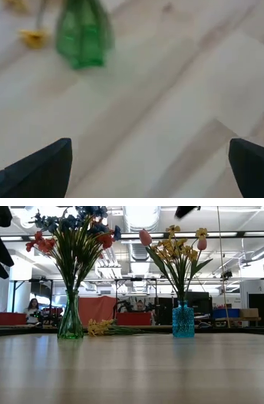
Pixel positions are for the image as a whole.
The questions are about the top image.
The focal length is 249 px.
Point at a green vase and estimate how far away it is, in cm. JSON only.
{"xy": [83, 29], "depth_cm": 23.9}
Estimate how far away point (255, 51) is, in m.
0.313
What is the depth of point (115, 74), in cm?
28.0
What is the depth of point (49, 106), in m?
0.258
